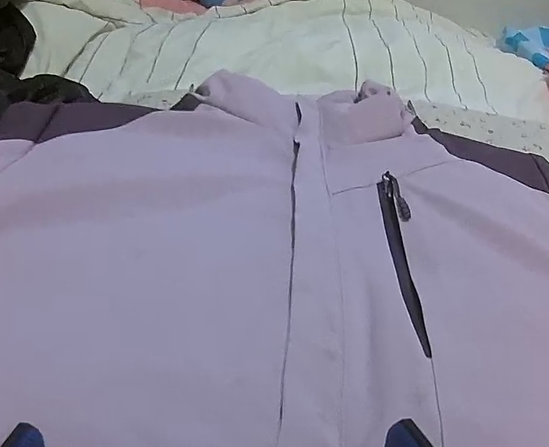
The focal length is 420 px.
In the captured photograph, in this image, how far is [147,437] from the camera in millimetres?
130

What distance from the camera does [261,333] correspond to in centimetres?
17.6

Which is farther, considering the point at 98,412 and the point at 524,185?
the point at 524,185

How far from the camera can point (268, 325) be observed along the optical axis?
7.07 inches

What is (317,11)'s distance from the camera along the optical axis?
74.3cm

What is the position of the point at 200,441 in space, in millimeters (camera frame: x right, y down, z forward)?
(-26, 78, 132)

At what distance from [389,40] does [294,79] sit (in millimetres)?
207

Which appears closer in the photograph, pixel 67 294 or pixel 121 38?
pixel 67 294

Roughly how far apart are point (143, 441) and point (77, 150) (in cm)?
20.7

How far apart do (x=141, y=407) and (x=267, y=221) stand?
12.9 cm

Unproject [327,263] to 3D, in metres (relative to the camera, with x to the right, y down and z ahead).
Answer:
(0.028, 0.021, 0.216)

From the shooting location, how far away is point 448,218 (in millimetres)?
251

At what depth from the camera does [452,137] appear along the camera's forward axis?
0.349 m

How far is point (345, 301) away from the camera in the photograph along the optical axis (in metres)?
0.197

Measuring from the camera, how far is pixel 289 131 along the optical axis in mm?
327

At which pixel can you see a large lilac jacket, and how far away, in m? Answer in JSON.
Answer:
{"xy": [143, 299], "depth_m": 0.182}

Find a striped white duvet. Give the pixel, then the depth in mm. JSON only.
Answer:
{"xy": [279, 41], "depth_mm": 614}

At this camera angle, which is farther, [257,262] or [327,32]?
[327,32]

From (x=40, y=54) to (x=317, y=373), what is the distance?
0.610m
